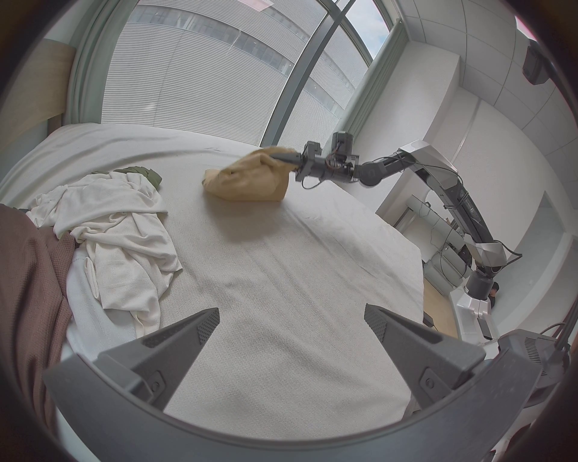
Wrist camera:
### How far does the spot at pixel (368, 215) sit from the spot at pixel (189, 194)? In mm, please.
906 mm

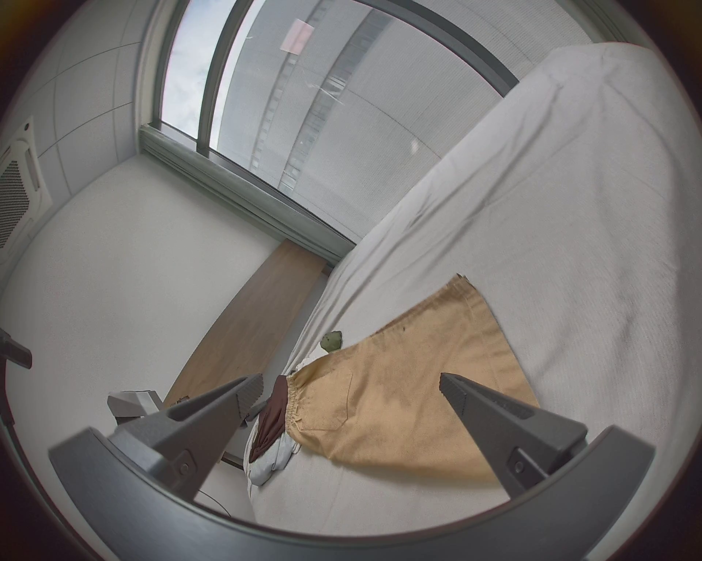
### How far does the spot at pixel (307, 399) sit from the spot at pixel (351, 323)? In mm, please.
248 mm

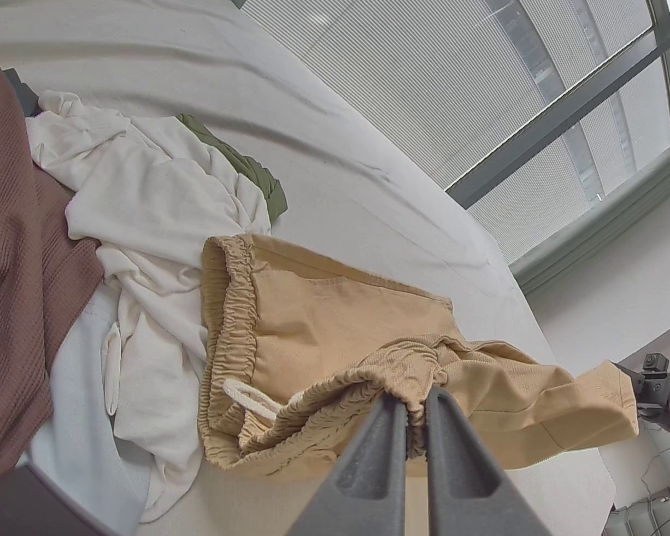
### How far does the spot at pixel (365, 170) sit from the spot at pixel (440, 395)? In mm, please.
621 mm

